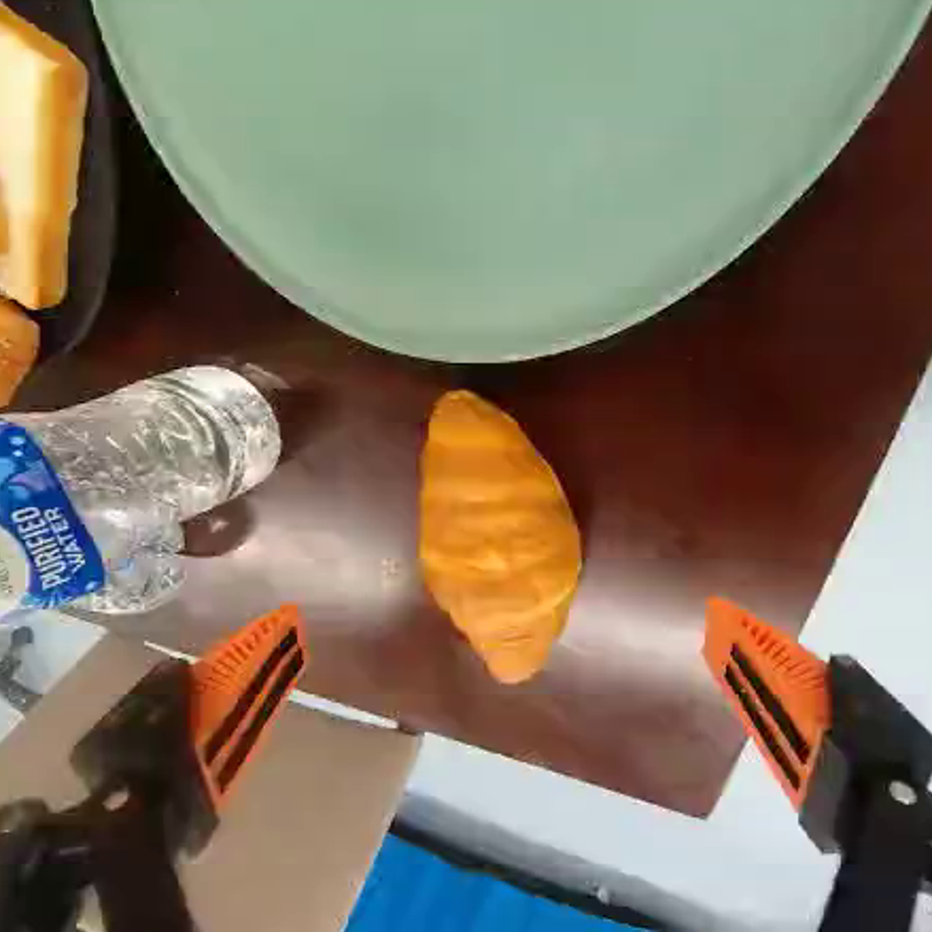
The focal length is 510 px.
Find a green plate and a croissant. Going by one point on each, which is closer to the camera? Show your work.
Green plate: at (472, 170), depth: about 16.4 cm
Croissant: at (499, 553), depth: about 19.4 cm
Compare the depths: 16.4 < 19.4
Closer to the camera: green plate
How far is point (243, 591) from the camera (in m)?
0.319
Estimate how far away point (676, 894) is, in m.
1.590
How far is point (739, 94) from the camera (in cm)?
13.4
